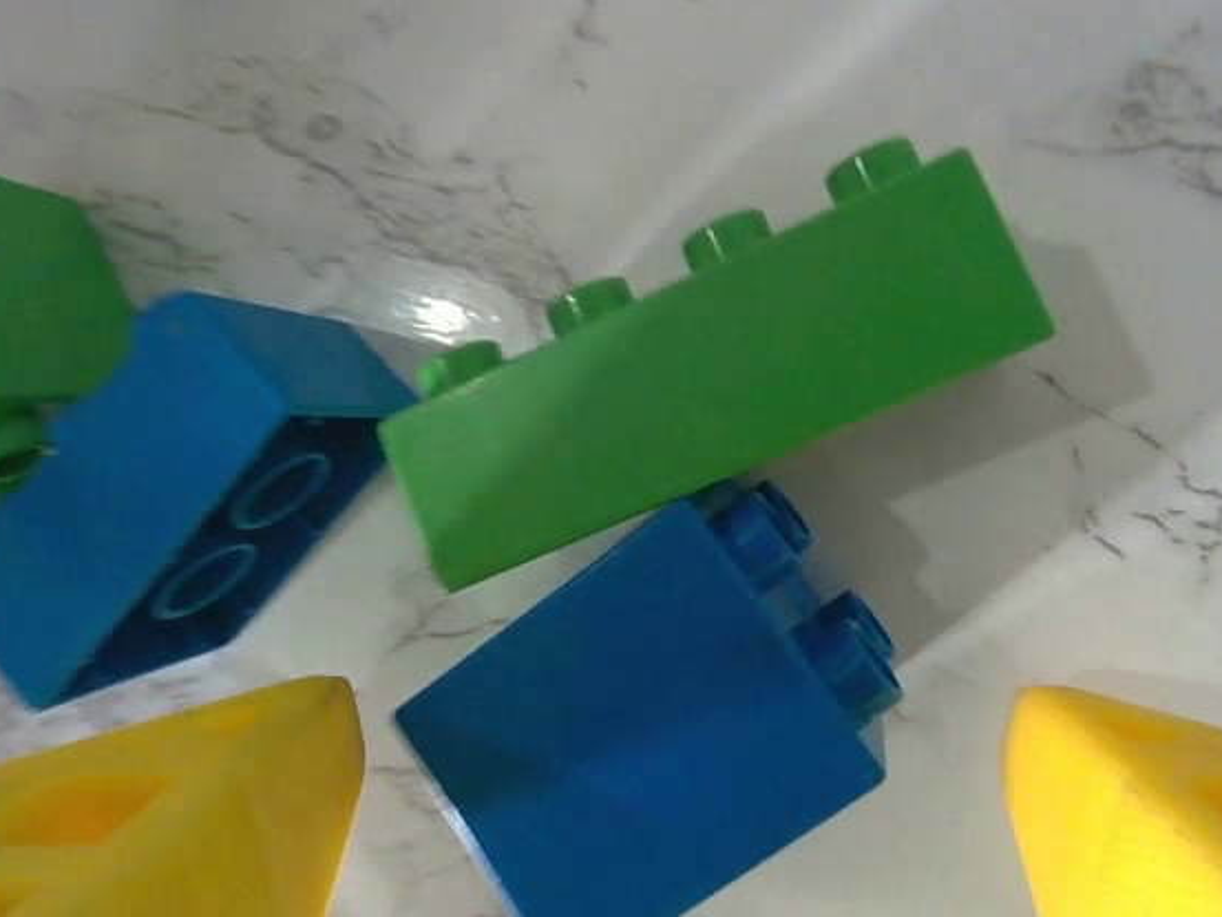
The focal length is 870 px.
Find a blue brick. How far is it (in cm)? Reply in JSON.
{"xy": [644, 719], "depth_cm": 8.3}
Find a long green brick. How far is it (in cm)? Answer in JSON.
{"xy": [723, 376], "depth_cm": 8.2}
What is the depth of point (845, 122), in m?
0.111
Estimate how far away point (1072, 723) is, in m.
0.079
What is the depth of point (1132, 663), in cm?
10.2
